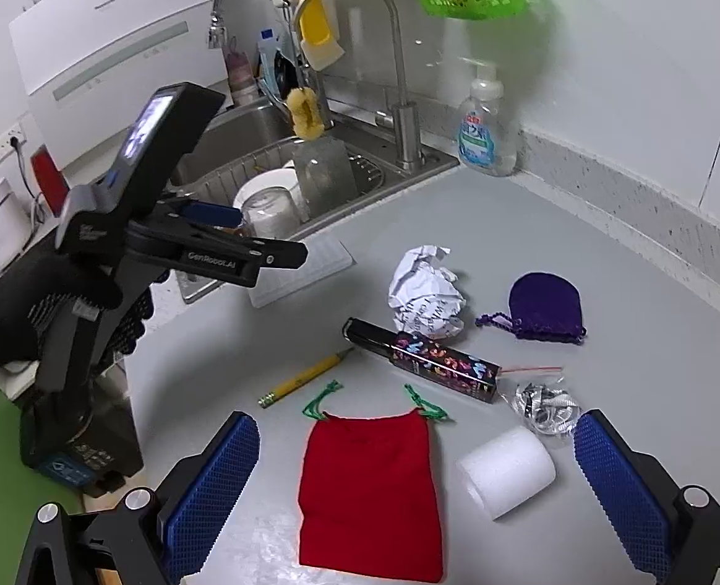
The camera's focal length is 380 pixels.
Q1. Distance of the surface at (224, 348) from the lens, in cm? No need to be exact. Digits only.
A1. 33

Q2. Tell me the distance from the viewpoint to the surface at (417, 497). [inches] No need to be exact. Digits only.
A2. 8

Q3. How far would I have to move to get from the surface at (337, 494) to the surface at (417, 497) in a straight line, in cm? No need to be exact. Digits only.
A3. 5

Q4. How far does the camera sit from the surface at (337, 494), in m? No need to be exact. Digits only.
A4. 0.21

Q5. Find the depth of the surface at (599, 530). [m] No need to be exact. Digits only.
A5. 0.16

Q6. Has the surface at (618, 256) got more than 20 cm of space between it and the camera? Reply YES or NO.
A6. YES

